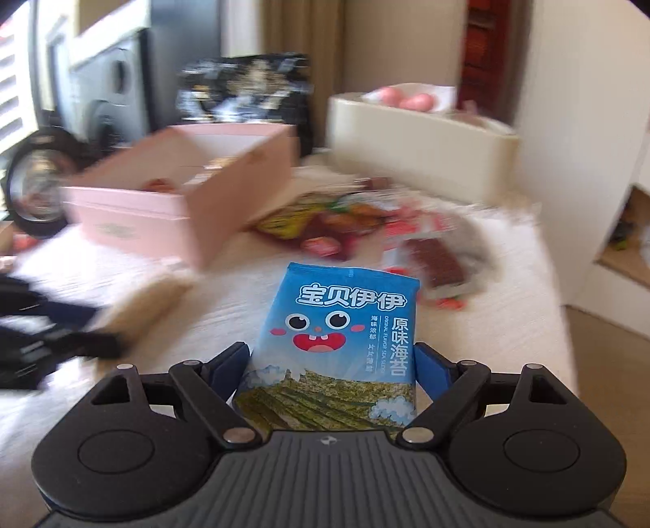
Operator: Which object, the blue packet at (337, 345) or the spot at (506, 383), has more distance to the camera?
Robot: The blue packet at (337, 345).
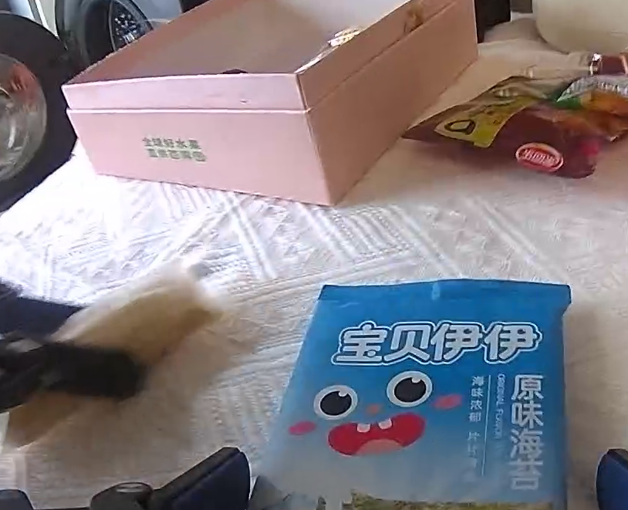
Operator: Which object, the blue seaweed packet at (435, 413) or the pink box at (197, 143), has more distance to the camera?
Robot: The pink box.
